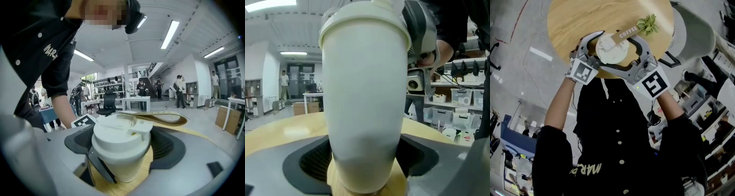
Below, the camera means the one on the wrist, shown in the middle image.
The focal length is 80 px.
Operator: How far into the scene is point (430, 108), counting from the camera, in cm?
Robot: The depth is 162.7 cm.
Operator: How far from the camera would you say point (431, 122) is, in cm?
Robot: Roughly 166.4 cm from the viewpoint.
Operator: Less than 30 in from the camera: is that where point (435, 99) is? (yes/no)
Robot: no
